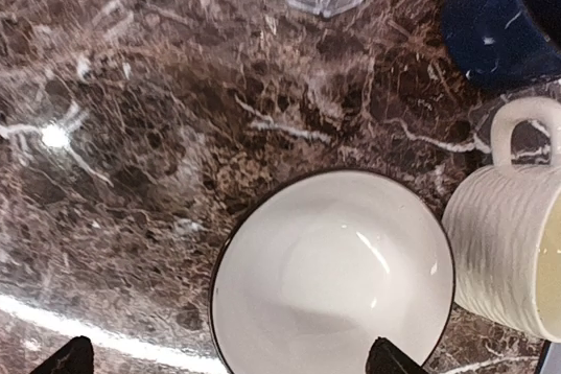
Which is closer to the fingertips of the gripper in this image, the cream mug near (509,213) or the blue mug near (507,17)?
The cream mug
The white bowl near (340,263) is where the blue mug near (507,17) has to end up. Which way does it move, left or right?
Left
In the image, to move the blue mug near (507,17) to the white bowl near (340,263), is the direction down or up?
Down
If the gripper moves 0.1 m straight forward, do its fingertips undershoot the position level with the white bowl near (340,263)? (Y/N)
N
